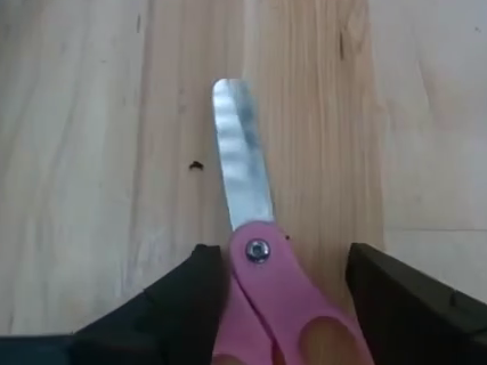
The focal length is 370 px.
**Question:** Estimate the straight-line distance from the gripper tips to the scissors located at 258,267. [meters] Reply in plain English.
**Answer:** 0.016m away.

